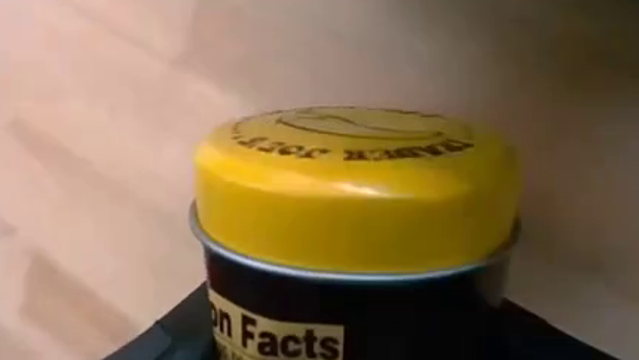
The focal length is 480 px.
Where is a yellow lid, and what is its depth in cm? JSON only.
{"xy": [346, 189], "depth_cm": 5.7}
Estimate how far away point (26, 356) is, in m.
0.213
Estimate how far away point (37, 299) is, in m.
0.201
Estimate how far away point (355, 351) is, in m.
0.064
